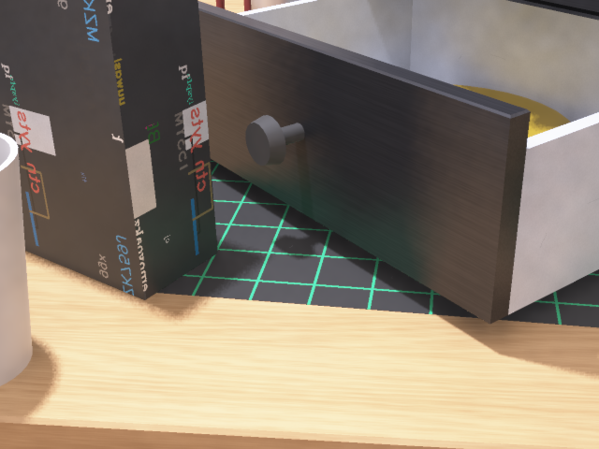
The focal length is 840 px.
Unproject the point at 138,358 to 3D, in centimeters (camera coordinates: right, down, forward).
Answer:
(-7.6, 6.3, 39.6)

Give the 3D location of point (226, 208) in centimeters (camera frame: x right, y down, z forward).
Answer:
(-4.6, -1.0, 53.4)

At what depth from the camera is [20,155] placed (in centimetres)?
45.3

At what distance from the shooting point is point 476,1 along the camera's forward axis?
615 mm

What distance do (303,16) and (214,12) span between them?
0.12m

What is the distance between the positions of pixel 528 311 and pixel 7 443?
0.25 metres

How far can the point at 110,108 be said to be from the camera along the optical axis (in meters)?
0.39

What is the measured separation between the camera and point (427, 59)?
2.211ft

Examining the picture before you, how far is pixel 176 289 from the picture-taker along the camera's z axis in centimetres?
45.0

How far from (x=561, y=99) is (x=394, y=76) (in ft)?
0.76

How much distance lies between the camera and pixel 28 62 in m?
0.42

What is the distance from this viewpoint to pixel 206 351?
1.314 feet

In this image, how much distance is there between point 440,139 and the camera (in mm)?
379

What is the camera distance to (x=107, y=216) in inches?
16.89

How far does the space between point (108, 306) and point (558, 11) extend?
13.73 inches

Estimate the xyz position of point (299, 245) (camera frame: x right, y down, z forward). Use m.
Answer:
(0.000, 0.012, 0.489)
